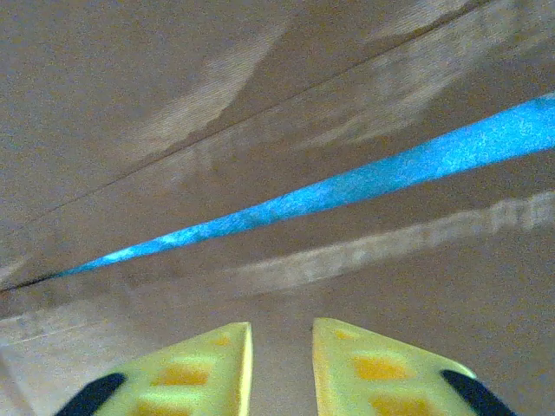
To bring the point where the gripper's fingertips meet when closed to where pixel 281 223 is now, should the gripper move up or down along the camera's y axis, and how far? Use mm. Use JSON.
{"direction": "up", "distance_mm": 29}

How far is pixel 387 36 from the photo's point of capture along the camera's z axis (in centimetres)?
12.8

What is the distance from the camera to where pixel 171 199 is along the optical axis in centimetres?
17.4

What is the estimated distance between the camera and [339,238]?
152 mm

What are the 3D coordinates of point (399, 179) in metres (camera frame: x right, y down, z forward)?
(0.049, -0.012, 0.138)

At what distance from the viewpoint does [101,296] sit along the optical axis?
0.671 feet

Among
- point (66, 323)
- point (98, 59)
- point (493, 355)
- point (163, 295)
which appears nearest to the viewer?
point (493, 355)

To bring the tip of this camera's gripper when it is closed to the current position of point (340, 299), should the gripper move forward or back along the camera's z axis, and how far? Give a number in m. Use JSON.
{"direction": "forward", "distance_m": 0.065}

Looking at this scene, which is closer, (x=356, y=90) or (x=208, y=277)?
(x=356, y=90)

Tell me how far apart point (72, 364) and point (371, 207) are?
22.5 cm

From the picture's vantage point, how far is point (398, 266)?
0.146 metres

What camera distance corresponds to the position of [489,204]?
13.0 cm

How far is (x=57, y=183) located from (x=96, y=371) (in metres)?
0.126

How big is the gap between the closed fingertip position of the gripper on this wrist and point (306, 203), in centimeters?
7.1

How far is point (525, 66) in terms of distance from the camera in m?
0.117

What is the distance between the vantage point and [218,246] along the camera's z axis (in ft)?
0.563

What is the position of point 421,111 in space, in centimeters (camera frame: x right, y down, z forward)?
(5.5, -3.8, 13.0)

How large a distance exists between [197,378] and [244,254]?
0.319 feet

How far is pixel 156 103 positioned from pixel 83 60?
4.8 centimetres

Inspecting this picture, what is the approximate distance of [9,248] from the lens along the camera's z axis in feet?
0.723

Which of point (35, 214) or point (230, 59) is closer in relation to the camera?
point (230, 59)

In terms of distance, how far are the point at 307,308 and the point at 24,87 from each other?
19.6 cm

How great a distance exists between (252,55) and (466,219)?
0.112m

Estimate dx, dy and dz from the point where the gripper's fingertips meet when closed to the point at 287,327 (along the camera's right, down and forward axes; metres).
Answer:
(0.003, 0.024, 0.077)

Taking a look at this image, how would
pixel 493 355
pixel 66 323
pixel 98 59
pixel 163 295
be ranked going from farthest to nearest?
1. pixel 66 323
2. pixel 163 295
3. pixel 98 59
4. pixel 493 355

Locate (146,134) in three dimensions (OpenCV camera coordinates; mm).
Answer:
(-67, -37, 170)
